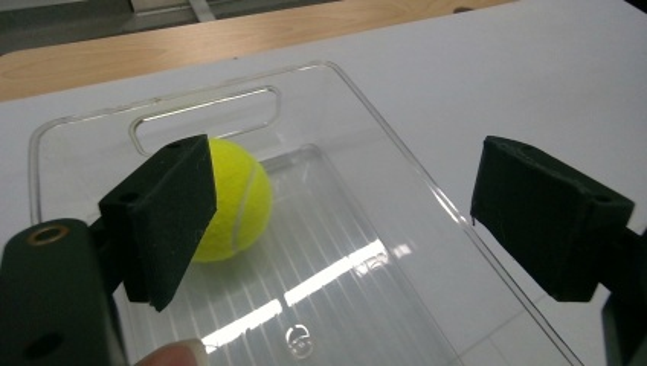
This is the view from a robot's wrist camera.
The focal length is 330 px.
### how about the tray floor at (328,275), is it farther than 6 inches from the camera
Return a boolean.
True

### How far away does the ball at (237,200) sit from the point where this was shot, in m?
The depth is 0.160 metres.

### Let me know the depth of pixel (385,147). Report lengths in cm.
26.8 centimetres.

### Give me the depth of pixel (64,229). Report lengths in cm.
It's roughly 6.6 centimetres from the lens.

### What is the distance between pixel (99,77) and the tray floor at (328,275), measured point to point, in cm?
29.1 centimetres

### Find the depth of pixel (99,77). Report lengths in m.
I'd say 0.314 metres.

